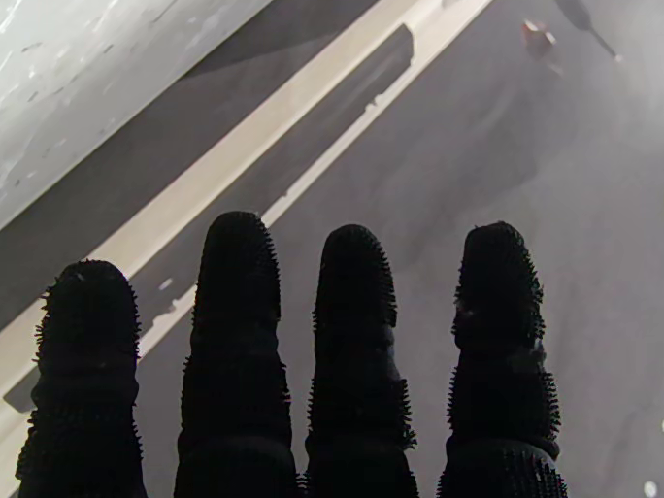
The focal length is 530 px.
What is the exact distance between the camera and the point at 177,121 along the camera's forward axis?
552 millimetres

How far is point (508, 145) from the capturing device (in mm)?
709

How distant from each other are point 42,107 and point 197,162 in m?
0.200

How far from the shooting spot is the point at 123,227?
20.28 inches

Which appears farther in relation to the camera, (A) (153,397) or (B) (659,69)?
(B) (659,69)

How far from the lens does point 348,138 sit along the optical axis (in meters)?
0.629

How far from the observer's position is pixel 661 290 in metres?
0.758

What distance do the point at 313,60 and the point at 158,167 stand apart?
0.746 ft

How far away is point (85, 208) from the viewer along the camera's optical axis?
501mm

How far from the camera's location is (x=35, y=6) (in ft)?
0.908

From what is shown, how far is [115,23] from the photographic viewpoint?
357 millimetres

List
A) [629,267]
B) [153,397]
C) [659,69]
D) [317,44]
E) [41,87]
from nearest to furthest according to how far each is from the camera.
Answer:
[41,87] → [153,397] → [317,44] → [629,267] → [659,69]

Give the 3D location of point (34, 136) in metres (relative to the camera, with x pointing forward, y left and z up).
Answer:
(0.388, 0.214, 0.081)

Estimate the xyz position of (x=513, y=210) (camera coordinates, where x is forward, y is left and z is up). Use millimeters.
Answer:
(693, -241, 52)

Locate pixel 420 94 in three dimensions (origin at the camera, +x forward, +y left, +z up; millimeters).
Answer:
(676, -115, 200)

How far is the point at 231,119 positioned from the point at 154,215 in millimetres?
135

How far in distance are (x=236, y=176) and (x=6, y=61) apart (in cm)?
28.8

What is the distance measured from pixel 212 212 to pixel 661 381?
0.650 meters

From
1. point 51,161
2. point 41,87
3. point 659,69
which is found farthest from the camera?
point 659,69

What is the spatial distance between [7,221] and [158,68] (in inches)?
7.33

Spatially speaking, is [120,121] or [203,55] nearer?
[120,121]

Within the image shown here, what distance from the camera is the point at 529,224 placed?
27.47 inches
